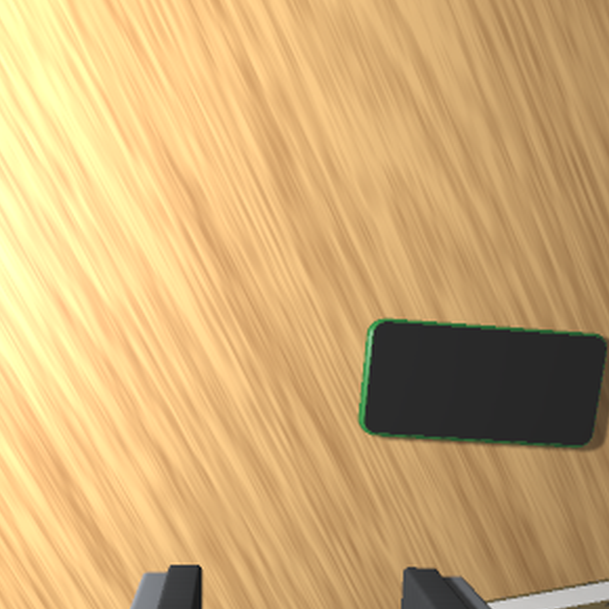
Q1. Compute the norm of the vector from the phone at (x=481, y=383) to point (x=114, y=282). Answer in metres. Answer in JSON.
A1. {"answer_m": 0.238}

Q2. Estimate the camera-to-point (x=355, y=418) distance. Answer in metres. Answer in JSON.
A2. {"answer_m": 0.315}

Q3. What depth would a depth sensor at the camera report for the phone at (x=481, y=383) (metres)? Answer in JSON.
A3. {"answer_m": 0.324}

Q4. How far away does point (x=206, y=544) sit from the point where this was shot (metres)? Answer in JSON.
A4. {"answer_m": 0.289}

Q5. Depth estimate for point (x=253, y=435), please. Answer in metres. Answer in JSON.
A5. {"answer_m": 0.301}

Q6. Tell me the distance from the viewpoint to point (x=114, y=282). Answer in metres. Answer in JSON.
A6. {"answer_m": 0.291}

